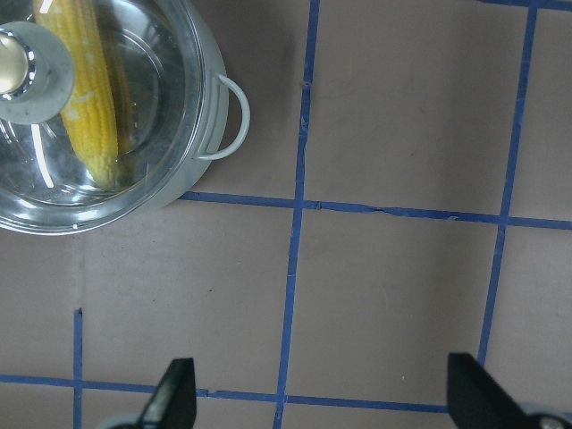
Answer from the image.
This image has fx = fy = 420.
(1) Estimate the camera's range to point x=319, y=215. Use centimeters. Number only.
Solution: 47.1
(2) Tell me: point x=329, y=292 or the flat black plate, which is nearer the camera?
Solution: Not in frame
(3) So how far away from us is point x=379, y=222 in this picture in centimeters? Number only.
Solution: 47.2
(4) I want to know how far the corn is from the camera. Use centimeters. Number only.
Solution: 36.8
